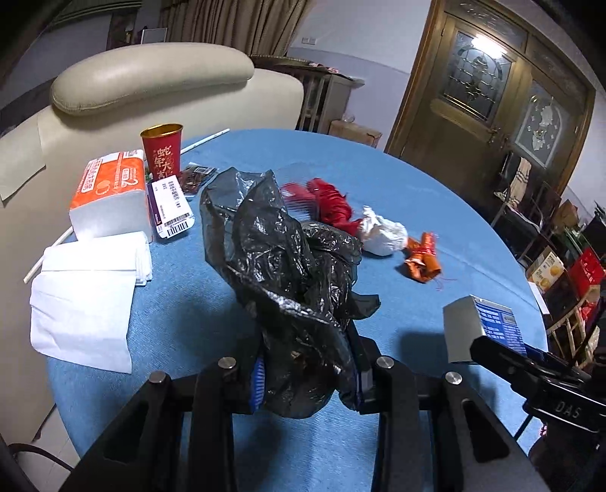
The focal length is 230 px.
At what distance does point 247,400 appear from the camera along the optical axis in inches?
2.46

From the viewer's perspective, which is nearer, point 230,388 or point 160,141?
point 230,388

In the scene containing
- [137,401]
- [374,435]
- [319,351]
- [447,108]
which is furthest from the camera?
[447,108]

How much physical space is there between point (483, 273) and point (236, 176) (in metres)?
0.407

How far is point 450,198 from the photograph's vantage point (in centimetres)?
51.7

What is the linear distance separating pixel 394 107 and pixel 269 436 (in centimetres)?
268.7

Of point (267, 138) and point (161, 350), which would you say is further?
point (267, 138)

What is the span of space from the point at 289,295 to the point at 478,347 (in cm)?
13.9

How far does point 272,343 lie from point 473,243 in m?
0.458

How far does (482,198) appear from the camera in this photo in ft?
6.619

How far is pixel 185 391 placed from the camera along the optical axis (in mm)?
64

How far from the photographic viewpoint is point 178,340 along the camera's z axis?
162 mm

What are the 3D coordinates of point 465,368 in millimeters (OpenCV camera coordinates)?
(175, 117, 183)

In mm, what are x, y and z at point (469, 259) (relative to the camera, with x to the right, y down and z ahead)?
(288, 0, 326)

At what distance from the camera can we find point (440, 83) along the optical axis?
1.542 meters

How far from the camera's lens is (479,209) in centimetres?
211.0

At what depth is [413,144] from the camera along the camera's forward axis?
211.0 cm
